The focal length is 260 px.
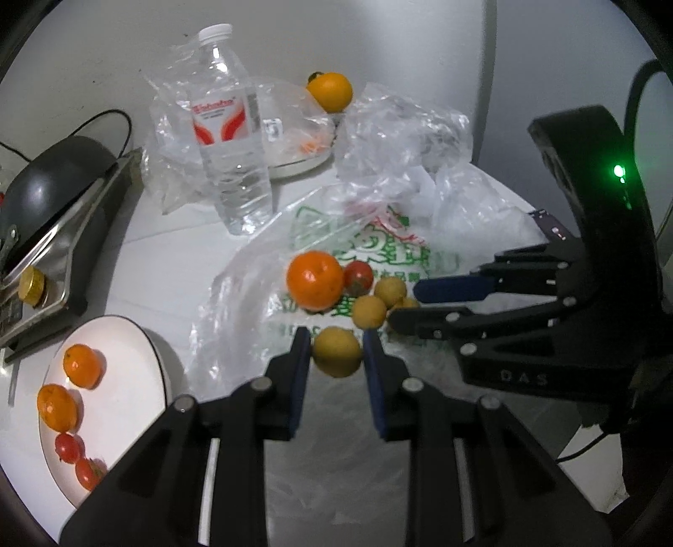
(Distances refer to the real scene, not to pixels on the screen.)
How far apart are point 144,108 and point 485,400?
0.66 meters

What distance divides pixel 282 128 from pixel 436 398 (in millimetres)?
360

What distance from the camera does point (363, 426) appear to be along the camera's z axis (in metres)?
0.14

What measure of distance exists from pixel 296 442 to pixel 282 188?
1.024 ft

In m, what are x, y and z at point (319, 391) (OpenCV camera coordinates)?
(-0.010, 0.079, 0.157)

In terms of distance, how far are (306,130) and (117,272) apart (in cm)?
32.1

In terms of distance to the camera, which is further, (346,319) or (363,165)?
(363,165)

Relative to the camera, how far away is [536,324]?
0.09 m

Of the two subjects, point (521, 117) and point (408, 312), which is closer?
point (408, 312)

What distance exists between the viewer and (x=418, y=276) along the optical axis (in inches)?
8.90

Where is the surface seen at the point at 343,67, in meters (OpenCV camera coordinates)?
(0.022, -0.480, 0.466)

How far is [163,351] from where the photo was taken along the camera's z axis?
175 mm

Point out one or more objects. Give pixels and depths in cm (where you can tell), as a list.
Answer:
- red tomato (359, 277): 20.0 cm
- water bottle (229, 139)
- white desk (168, 269): 24.1 cm
- white plate (126, 379): 14.5 cm
- small yellow fruit (337, 351): 11.4 cm
- printed plastic bag (370, 248): 25.3 cm

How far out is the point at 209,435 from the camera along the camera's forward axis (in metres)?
0.06

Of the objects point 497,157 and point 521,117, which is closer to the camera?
point 521,117

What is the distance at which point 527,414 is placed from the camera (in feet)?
0.42

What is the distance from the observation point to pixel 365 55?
1.495 ft

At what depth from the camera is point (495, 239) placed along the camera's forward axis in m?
0.23
